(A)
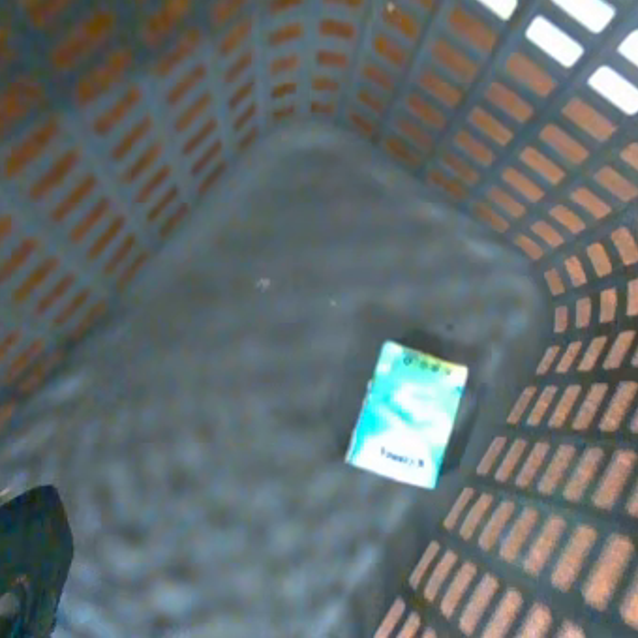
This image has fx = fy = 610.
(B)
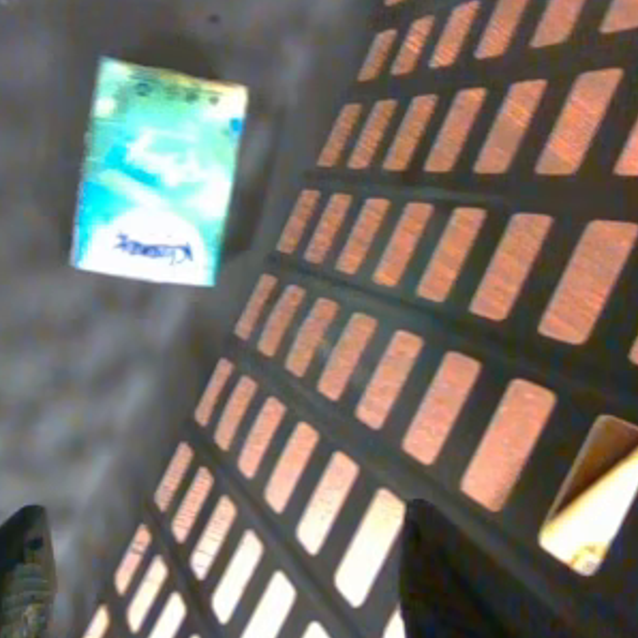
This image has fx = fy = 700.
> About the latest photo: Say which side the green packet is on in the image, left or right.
Left.
